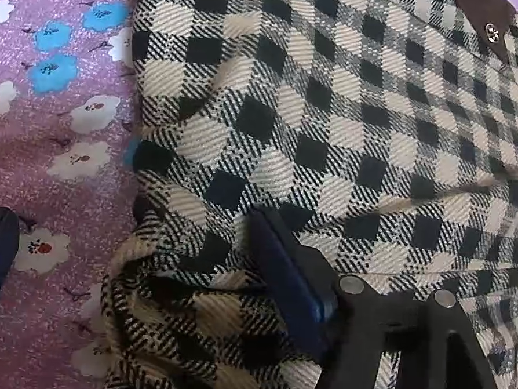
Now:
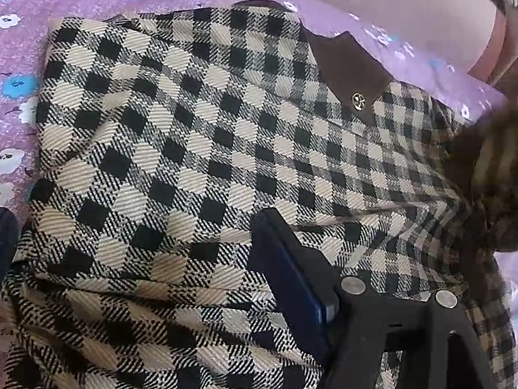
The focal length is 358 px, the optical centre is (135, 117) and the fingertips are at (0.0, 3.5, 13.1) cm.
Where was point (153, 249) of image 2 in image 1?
[299, 229]
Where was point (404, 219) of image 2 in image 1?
out of view
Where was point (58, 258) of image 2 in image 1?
[197, 249]
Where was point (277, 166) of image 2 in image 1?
[433, 108]
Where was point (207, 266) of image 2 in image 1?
[365, 246]
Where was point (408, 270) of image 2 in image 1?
out of view
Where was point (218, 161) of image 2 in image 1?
[371, 104]
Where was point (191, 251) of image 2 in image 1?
[345, 229]
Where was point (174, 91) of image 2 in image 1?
[309, 12]
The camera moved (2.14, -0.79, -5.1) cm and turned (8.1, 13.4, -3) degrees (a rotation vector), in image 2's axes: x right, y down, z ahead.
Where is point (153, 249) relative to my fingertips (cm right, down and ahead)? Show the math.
In image 1: (299, 229)
Lens distortion: too large to triangulate
Depth ≈ 15.4 cm
Right of the camera ≈ 0.8 cm
Down from the camera ≈ 6.0 cm
Offset = (right, down, depth) - fingertips = (0.8, 6.0, 15.4) - (0.0, 3.5, 13.1) = (0.8, 2.5, 2.3) cm
Between the fingers? no
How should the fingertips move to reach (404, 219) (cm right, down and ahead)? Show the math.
In image 1: out of view, so can't triangulate
Depth ≈ 17.8 cm
Right of the camera ≈ 17.5 cm
Down from the camera ≈ 6.7 cm
Offset = (right, down, depth) - fingertips = (17.5, 6.7, 17.8) - (0.0, 3.5, 13.1) = (17.5, 3.2, 4.7) cm
Between the fingers? no
